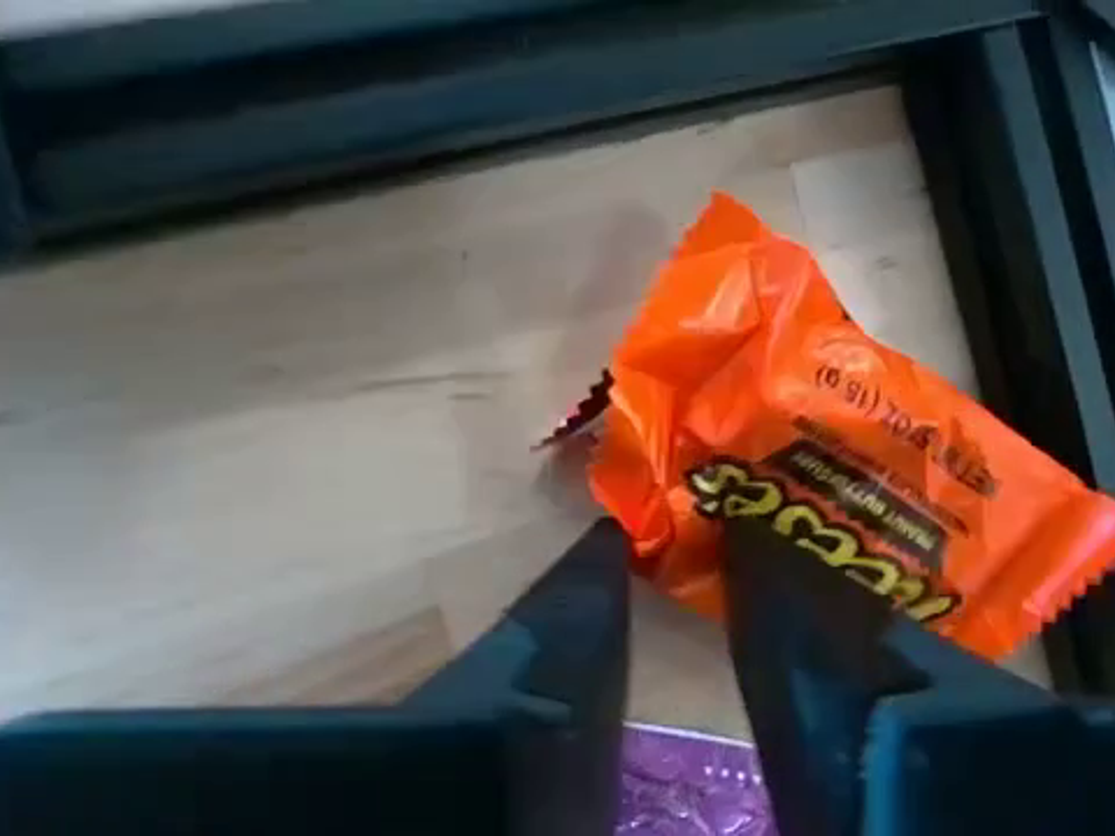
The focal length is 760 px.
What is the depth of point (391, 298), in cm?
11.4
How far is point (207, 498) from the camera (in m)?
0.107
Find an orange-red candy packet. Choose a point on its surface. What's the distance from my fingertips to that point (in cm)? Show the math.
Where the fingertips would meet: at (695, 551), depth ≈ 10.9 cm
Orange-red candy packet: at (860, 486), depth ≈ 9.9 cm
Forward = object depth - fingertip depth = 9.9 - 10.9 = -1.0 cm
Right of the fingertips ≈ 2.1 cm
Down from the fingertips ≈ -1.0 cm
Total distance = √(forward² + right² + down²) = √((-1.0)² + 2.1² + (-1.0)²) = 2.5 cm
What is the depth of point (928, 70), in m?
0.133
